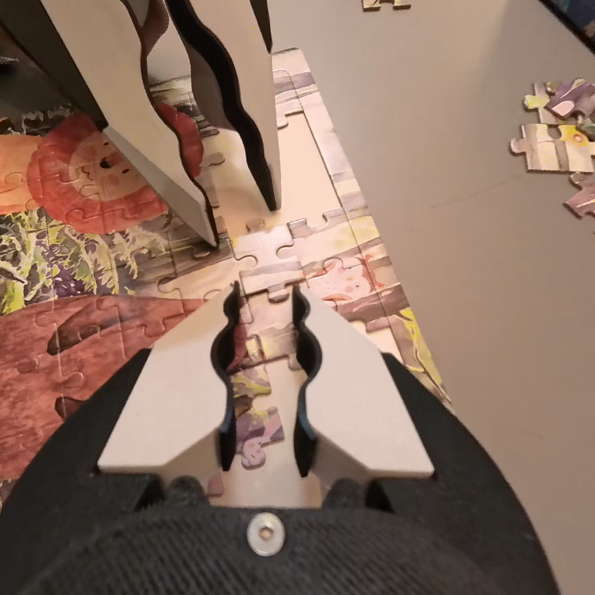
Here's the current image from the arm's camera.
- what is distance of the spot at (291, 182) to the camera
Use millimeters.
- Roughly 181 millimeters.
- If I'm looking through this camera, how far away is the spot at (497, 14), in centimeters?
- It's 22.9 centimeters away.
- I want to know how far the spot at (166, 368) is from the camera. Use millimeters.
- Maybe 82 millimeters.
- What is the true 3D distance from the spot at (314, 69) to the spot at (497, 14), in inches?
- I'd say 5.0 inches.
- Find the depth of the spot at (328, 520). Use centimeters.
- 5.0 centimeters from the camera.
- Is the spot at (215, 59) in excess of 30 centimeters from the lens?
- no
